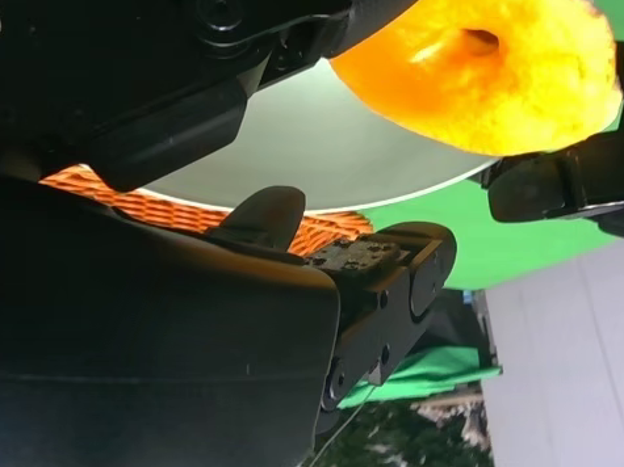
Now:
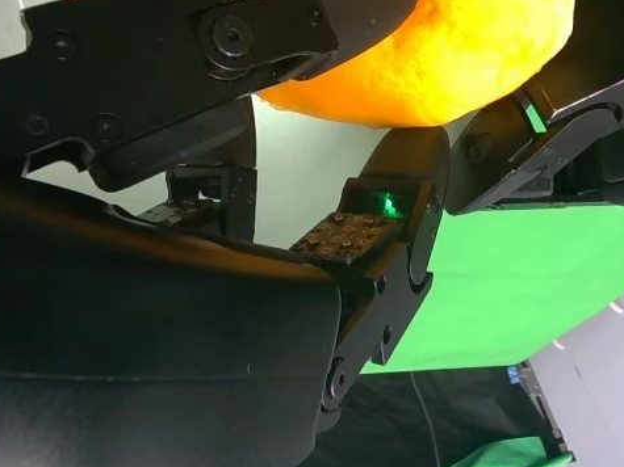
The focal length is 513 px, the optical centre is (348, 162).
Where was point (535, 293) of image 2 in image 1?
[509, 239]
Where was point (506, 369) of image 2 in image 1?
[462, 291]
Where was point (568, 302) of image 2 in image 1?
[534, 250]
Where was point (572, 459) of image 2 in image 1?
[499, 372]
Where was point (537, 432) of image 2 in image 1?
[476, 345]
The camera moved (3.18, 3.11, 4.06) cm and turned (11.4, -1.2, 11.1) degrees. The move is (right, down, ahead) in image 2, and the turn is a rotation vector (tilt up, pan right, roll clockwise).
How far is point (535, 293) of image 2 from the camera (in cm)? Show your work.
Match in image 1: (509, 239)
Lens distortion: small
Corrected for the turn = (509, 239) rotated by (-11.4, 1.2, -11.1) degrees = (551, 312)
Disparity in y = 312 - 293 = 19 px
Pixels from centre = 312 - 162 = 150 px
Depth = (focal length * move down - pixels from centre * move ahead) / disparity = (513 * 3.11 - 150 * 4.06) / 19 = (1595.43 - 609) / 19 = 986.43 / 19 = 51.9 cm
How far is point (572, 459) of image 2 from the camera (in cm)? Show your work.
Match in image 1: (499, 372)
Lens distortion: small
Corrected for the turn = (499, 372) rotated by (-11.4, 1.2, -11.1) degrees = (580, 465)
Disparity in x = 580 - 572 = 8 px, too small to triangulate
Depth ≈ 96.6 cm
